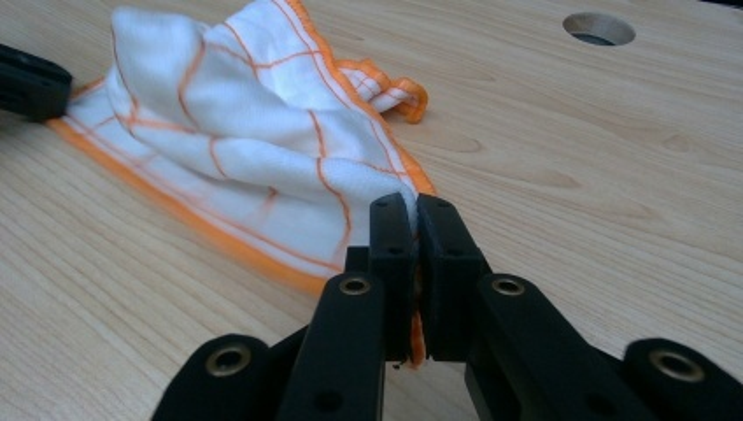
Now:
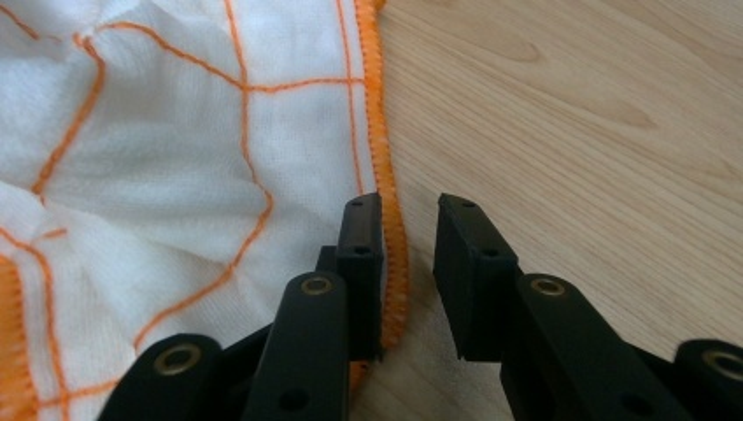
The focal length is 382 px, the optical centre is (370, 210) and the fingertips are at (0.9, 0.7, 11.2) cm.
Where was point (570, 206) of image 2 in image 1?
[513, 251]
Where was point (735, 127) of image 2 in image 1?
[648, 179]
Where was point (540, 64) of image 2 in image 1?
[482, 152]
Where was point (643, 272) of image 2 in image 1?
[580, 297]
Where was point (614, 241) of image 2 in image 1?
[552, 274]
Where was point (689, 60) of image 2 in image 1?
[603, 135]
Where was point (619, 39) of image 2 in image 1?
[544, 127]
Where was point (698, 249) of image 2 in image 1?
[627, 275]
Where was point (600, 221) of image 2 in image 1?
[539, 261]
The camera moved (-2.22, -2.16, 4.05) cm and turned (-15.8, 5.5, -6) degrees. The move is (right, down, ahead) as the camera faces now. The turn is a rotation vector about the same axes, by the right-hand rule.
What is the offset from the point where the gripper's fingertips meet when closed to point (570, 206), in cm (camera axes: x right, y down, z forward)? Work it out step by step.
Same point in image 1: (513, 251)
Lens distortion: small
With the camera's turn undone = (513, 251) rotated by (15.8, -5.5, 6) degrees = (473, 158)
Shift in x = 473 − 570 = -97 px
Pixels from centre = 473 − 370 = 103 px
Depth = (focal length × move right − pixels from centre × move ahead) ÷ shift = (382 × (-2.22) − 103 × 4.05) ÷ (-97) = (-848.04 − 417.15) ÷ (-97) = -1265.19 ÷ (-97) = 13.0 cm
Right of the camera = (x − centre x) × depth ÷ focal length = (570 − 370) × 13.0 ÷ 382 = 6.8 cm
Down from the camera = (y − centre y) × depth ÷ focal length = (206 − 210) × 13.0 ÷ 382 = -0.1 cm
Offset = (right, down, depth) − fingertips = (6.8, -0.1, 13.0) − (0.9, 0.7, 11.2) = (5.9, -0.8, 1.8) cm
Between the fingers? no
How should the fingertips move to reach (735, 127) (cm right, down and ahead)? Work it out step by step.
Same point in image 1: (648, 179)
Lens distortion: small
With the camera's turn undone = (648, 179) rotated by (15.8, -5.5, 6) degrees = (614, 101)
Shift in x = 614 − 735 = -121 px
Pixels from centre = 614 − 370 = 244 px
Depth = (focal length × move right − pixels from centre × move ahead) ÷ shift = (382 × (-2.22) − 244 × 4.05) ÷ (-121) = (-848.04 − 988.2) ÷ (-121) = -1836.24 ÷ (-121) = 15.2 cm
Right of the camera = (x − centre x) × depth ÷ focal length = (735 − 370) × 15.2 ÷ 382 = 14.5 cm
Down from the camera = (y − centre y) × depth ÷ focal length = (127 − 210) × 15.2 ÷ 382 = -3.3 cm
Offset = (right, down, depth) − fingertips = (14.5, -3.3, 15.2) − (0.9, 0.7, 11.2) = (13.6, -4.0, 4.0) cm
Between the fingers? no
